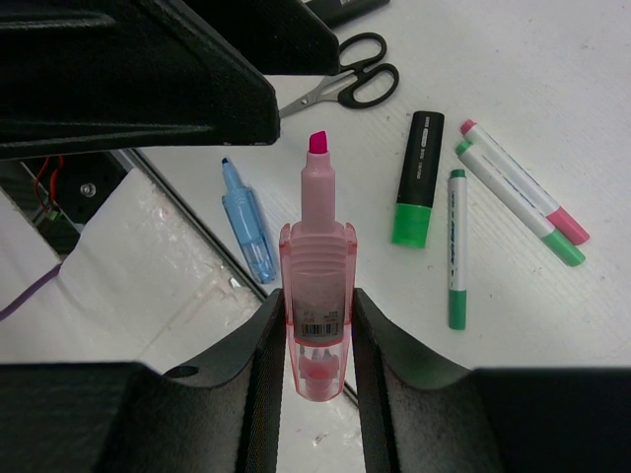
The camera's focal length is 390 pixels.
Please tell me the depth of the green highlighter at <419, 174> as seen from the camera. In centimetres, please. Reply in plain English.
Answer: Estimated at 29.2 centimeters.
Would you mind estimating how wide the green highlighter at <419, 174> is in centimetres? Reply in plain English.
Answer: Best guess: 2.6 centimeters.
What would the green highlighter at <419, 174> measure tip to tip in centimetres? Reply in plain English.
Answer: It measures roughly 10.3 centimeters.
